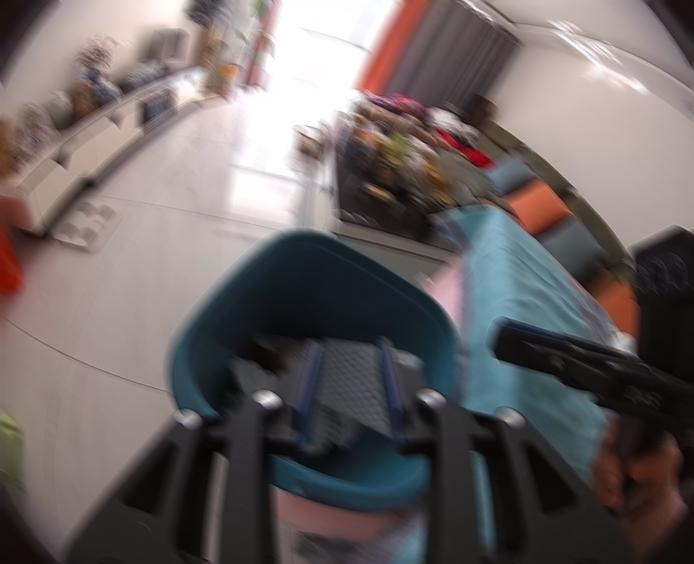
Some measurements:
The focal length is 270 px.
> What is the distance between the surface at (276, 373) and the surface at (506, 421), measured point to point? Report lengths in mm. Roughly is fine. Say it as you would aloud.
Two hundred sixty-eight millimetres.
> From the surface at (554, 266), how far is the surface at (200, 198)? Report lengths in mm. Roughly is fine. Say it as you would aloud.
One thousand four hundred thirty-one millimetres.
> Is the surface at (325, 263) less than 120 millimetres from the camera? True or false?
False.
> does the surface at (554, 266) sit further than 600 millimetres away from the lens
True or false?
False.
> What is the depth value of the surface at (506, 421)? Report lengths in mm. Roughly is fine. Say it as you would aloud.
Sixty millimetres.
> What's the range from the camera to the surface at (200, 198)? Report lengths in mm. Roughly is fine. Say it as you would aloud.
One thousand one hundred sixty-four millimetres.
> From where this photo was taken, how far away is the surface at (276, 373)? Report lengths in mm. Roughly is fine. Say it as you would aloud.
Two hundred eighty-five millimetres.
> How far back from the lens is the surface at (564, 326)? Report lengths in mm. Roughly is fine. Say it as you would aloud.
Two hundred forty-four millimetres.
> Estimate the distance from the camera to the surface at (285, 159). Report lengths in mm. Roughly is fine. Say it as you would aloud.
One thousand six hundred ninety-nine millimetres.
